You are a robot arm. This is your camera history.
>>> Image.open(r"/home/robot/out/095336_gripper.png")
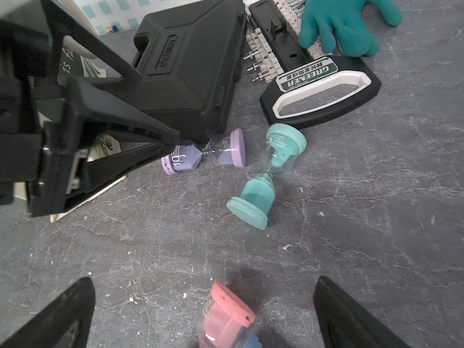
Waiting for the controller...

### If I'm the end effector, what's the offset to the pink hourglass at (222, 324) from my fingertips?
You'd move 1 cm right, 10 cm down and 5 cm forward.

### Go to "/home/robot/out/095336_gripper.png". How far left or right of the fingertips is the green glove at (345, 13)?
19 cm right to line up with the green glove at (345, 13).

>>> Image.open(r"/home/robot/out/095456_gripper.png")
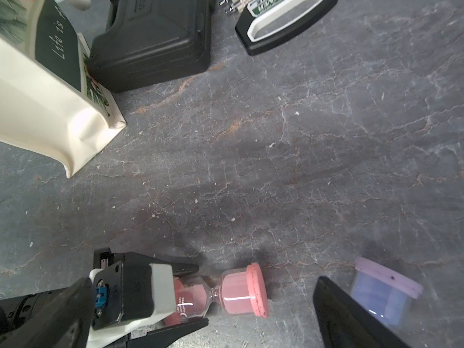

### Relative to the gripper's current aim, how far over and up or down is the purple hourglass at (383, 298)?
13 cm right and 7 cm down should do it.

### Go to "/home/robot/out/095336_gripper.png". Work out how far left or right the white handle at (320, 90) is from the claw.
Looks like 14 cm right.

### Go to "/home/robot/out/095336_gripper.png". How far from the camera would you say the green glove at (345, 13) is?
The green glove at (345, 13) sits about 31 cm away.

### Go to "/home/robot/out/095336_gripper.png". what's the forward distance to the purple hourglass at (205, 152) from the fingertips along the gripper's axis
22 cm along the approach axis.

